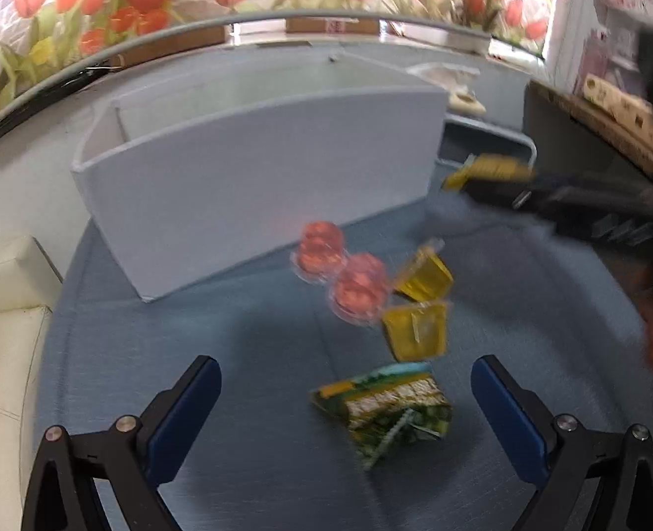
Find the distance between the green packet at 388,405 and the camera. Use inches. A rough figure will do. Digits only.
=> 5
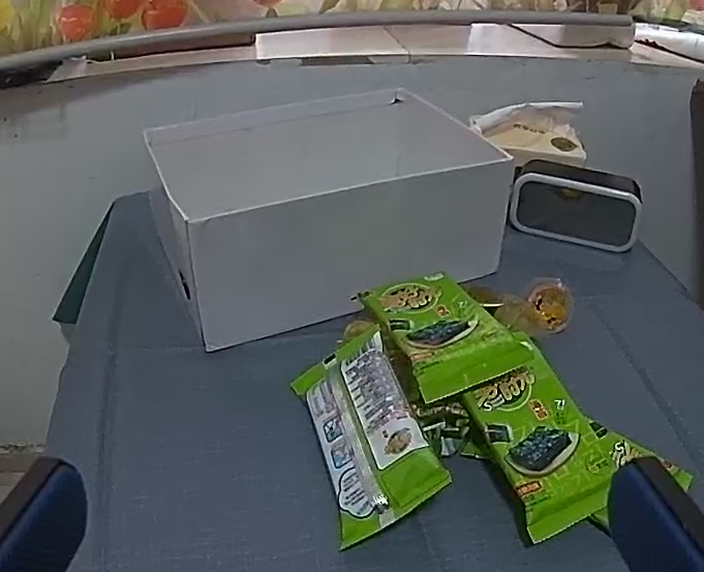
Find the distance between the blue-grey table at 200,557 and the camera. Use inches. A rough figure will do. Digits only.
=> 14
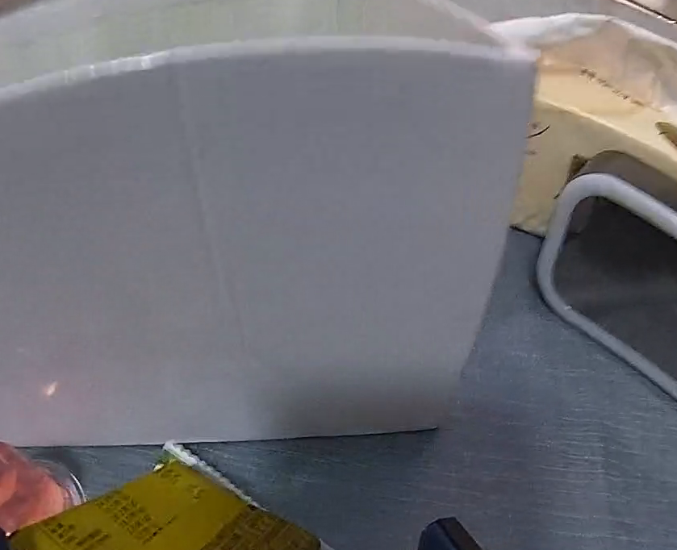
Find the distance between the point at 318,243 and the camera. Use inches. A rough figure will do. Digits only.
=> 4
